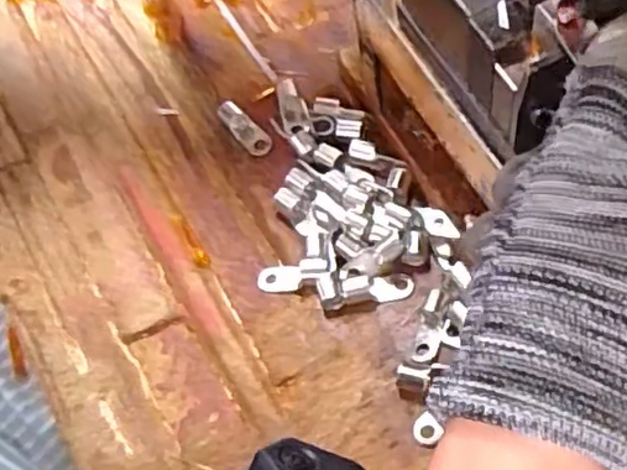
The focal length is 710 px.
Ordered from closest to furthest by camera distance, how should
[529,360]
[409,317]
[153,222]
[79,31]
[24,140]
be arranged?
[529,360]
[409,317]
[153,222]
[24,140]
[79,31]

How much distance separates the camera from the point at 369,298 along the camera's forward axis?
31.5 centimetres

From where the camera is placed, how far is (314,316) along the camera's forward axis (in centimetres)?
31.9

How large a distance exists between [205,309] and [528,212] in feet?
0.666

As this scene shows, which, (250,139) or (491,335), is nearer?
(491,335)

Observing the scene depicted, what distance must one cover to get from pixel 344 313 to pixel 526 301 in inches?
7.00

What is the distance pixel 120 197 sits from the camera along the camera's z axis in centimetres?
36.8

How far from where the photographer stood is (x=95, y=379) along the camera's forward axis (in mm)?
317

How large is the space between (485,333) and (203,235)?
0.729 ft

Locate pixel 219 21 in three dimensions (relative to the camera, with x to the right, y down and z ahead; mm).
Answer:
(-47, -115, 428)

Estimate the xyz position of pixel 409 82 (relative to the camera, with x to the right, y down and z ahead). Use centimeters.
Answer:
(4.0, -6.0, 29.0)

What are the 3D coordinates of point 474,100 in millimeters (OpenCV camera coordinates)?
(56, -46, 247)

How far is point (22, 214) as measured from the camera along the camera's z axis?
0.369 meters

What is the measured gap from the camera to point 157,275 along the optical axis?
341mm

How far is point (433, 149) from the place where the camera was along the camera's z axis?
0.334m

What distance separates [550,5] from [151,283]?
213 millimetres

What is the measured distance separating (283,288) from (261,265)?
1.8 centimetres

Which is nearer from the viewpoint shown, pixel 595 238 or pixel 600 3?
pixel 595 238

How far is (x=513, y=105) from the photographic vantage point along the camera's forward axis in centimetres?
22.2

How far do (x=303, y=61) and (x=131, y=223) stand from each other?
0.414 ft

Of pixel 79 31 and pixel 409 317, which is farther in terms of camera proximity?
pixel 79 31

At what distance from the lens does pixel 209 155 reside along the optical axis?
376 mm

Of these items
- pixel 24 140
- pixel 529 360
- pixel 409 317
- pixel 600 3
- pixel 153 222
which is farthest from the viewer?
pixel 24 140
